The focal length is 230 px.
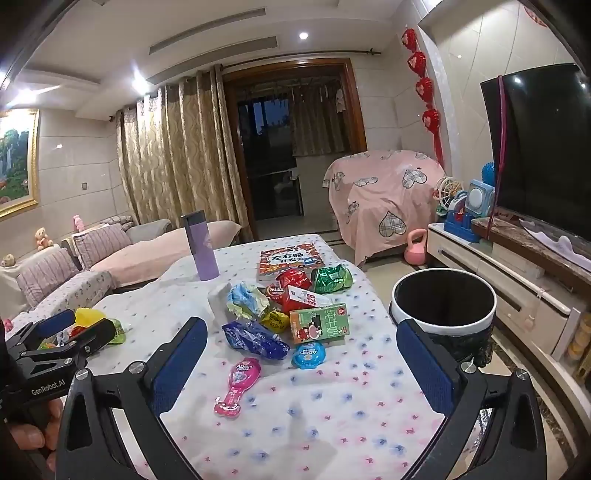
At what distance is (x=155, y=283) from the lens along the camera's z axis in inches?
24.30

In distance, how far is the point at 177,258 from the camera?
1.426 metres

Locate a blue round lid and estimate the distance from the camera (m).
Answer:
(308, 355), 0.288 m

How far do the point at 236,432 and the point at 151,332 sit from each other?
311mm

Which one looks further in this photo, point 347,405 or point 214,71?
point 214,71

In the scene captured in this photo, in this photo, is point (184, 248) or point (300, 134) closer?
point (184, 248)

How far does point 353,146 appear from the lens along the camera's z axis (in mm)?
2365

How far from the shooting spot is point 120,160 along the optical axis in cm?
203.7

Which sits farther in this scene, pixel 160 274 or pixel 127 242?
pixel 127 242

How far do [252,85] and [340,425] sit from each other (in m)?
3.256

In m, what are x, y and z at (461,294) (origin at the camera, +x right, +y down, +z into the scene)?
(0.335, 0.085, 0.382)

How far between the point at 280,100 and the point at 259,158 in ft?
3.512

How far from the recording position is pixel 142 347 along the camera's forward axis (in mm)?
340

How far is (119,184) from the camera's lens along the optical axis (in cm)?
223.4

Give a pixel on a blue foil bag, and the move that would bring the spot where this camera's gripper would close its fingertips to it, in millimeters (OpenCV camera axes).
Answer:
[255,338], offset (-63, 80, 163)

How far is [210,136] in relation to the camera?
2.079 m

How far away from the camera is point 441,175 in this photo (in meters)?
1.367

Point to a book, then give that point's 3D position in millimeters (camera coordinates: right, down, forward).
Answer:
(290, 260), at (-26, 19, 592)

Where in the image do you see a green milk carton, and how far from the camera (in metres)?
(319, 325), 0.320 metres

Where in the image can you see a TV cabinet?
[509, 273]

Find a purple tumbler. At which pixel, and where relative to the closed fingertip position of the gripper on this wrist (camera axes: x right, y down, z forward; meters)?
[201, 245], offset (-0.268, -0.058, 0.446)

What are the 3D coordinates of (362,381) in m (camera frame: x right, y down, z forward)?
(0.077, 0.160, 0.244)

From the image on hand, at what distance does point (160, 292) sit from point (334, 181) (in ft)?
6.379
